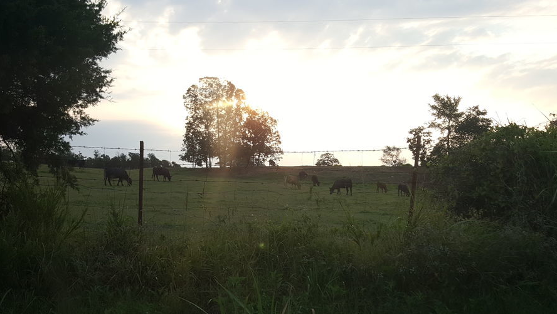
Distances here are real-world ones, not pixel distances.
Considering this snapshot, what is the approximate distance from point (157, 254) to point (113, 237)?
0.71m

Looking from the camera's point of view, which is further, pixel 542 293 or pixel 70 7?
pixel 70 7

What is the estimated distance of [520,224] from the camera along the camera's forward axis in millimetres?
7659

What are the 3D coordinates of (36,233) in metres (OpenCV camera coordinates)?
(-3.52, 1.11, 6.93)

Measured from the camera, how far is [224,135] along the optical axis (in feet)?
203

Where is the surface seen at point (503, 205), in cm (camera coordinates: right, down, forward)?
(364, 79, 807)

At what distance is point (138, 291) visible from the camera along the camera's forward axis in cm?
648

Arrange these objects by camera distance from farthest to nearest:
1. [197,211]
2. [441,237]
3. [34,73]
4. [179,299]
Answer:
[197,211] → [34,73] → [441,237] → [179,299]

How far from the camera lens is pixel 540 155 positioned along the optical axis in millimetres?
8170

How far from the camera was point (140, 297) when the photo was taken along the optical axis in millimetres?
6342

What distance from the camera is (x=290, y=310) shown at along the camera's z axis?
210 inches

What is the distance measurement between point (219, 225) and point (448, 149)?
15.1 ft

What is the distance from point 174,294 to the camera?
6.19 metres

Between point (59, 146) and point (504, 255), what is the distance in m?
8.22

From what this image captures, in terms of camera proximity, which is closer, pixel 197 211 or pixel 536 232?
pixel 536 232

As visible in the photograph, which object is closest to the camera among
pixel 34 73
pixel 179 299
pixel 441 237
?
pixel 179 299

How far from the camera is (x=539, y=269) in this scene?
6.94 m

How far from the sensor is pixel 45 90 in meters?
8.90

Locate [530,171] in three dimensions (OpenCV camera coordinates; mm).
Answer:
(4100, 240, 8112)

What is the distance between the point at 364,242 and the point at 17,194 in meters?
5.56

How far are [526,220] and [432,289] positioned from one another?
2.13 meters

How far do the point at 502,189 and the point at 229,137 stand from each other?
54.9m

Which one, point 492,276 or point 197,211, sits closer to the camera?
point 492,276
